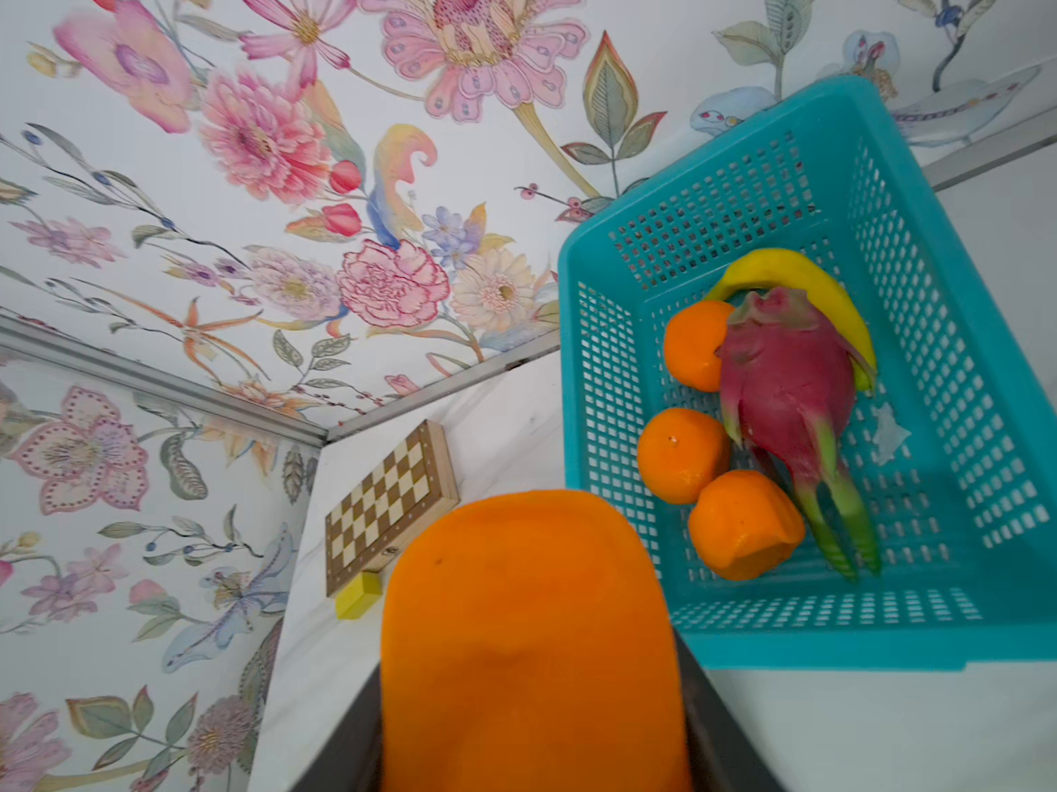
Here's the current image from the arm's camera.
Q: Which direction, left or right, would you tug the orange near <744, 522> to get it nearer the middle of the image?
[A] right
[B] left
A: B
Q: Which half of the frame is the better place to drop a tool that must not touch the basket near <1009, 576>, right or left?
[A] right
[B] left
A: B
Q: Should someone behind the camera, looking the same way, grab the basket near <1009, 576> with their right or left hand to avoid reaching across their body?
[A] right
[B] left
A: A
